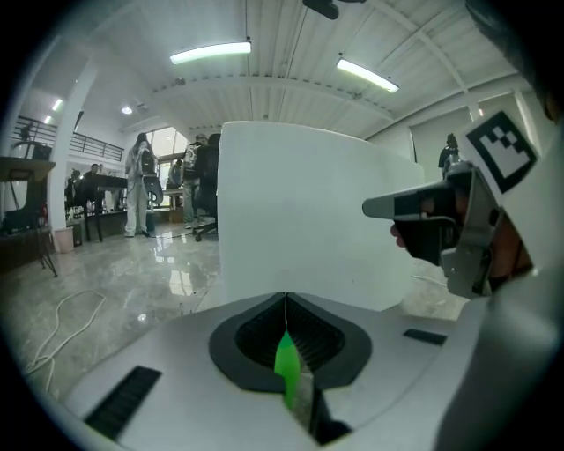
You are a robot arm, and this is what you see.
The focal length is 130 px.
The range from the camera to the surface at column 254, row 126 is two hundred forty-five millimetres.
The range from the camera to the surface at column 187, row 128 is three thousand seventy-five millimetres.
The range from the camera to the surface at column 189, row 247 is one thousand ninety-five millimetres.
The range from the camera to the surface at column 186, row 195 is one thousand nine hundred forty-six millimetres.
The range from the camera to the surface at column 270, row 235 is two hundred eighty-five millimetres.
